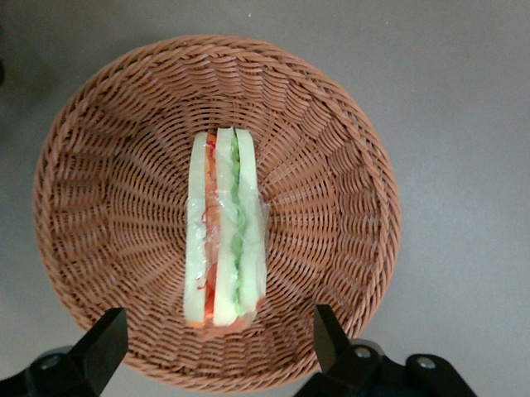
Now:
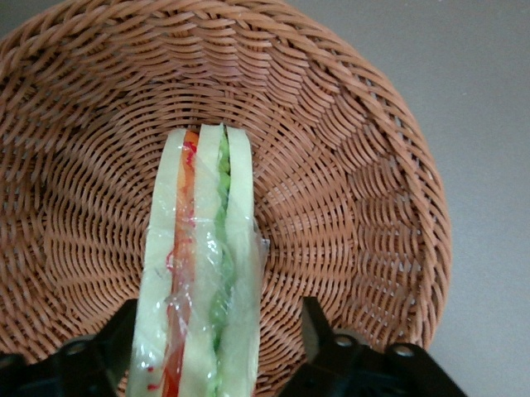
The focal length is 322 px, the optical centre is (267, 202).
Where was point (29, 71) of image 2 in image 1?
[101, 101]
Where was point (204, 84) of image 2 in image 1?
[217, 99]
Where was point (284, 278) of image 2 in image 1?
[285, 237]
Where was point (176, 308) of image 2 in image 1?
[210, 243]
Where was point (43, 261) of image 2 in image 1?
[108, 237]
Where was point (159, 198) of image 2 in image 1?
[193, 180]
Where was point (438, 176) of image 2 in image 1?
[385, 152]
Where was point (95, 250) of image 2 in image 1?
[146, 226]
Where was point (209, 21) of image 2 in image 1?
[219, 59]
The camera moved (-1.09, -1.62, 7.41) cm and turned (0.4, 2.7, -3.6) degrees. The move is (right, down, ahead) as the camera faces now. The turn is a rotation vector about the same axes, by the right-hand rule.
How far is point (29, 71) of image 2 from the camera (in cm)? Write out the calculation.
Same point in image 1: (101, 101)
Lens distortion: small
Corrected for the turn = (101, 101) rotated by (-0.4, -2.7, 3.6) degrees = (89, 90)
Shift in x = 89 - 29 = 60 px
Pixels from centre = 89 - 267 = -178 px
Depth = (focal length × move right - pixels from centre × move ahead) / shift = (322 × (-1.09) - (-178) × 7.41) / 60 = (-350.98 - (-1318.98)) / 60 = 968 / 60 = 16.1 cm
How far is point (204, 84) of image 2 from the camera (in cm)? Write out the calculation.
Same point in image 1: (217, 99)
Lens distortion: small
Corrected for the turn = (217, 99) rotated by (-0.4, -2.7, 3.6) degrees = (208, 97)
Shift in y = 97 - 84 = 13 px
Pixels from centre = 97 - 202 = -105 px
Depth = (focal length × move down - pixels from centre × move ahead) / shift = (322 × (-1.62) - (-105) × 7.41) / 13 = (-521.64 - (-778.05)) / 13 = 256.41 / 13 = 19.7 cm
